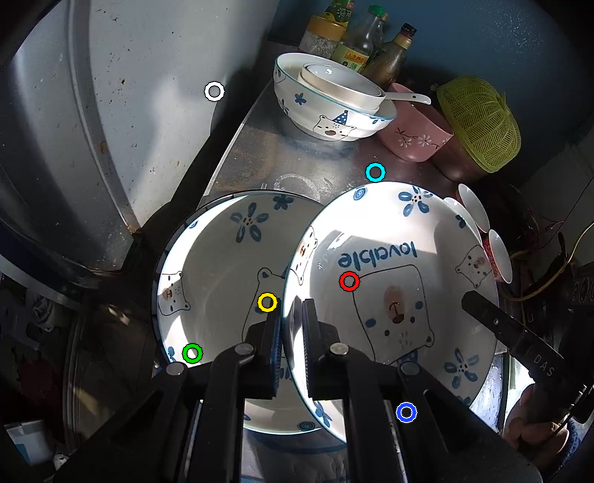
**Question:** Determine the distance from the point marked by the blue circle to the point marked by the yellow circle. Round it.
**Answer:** ~14 centimeters

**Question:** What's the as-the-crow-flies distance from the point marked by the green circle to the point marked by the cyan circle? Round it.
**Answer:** ~34 centimeters

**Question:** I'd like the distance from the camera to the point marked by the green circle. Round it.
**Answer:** ~13 centimeters

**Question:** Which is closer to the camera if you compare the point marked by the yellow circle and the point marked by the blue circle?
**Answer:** The point marked by the blue circle

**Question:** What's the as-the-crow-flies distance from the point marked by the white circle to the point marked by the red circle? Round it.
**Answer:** ~30 centimeters

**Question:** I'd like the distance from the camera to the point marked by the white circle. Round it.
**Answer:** ~25 centimeters

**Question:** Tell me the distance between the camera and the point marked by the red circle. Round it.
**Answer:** ~15 centimeters

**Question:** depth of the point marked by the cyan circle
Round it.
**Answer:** ~33 centimeters

